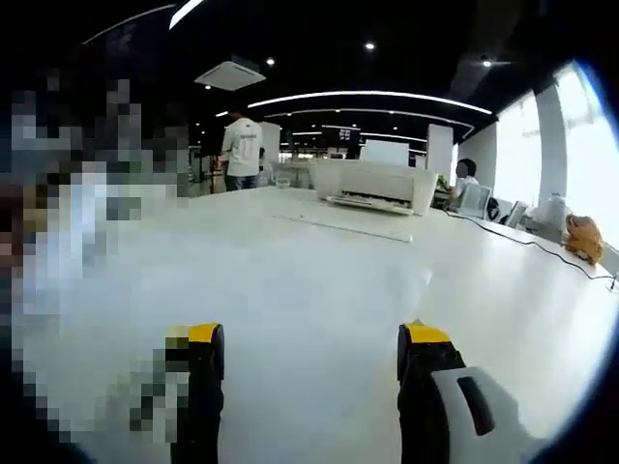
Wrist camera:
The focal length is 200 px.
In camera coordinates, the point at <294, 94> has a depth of 359.8 centimeters.
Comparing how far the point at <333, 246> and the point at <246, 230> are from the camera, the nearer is the point at <333, 246>.
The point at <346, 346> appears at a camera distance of 12.1 centimeters.
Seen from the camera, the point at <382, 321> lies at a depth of 14.5 centimeters.
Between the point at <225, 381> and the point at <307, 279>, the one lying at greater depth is the point at <307, 279>.
